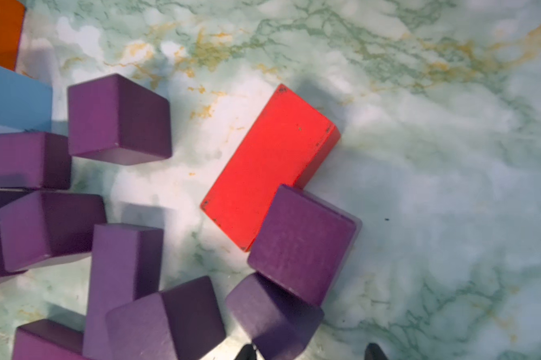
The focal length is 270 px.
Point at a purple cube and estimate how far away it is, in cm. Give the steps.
Location: (273, 324)
Edges: (239, 282), (305, 348)
Span in the image = √((305 − 239)² + (348 − 282)²) = 93 px
Real span ≈ 3.0 cm
Distance = focal length × real span / span in the image = 270 × 3.0 / 93 = 8.7 cm
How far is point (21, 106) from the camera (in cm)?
15.0
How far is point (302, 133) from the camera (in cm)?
10.7
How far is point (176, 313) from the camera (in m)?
0.107
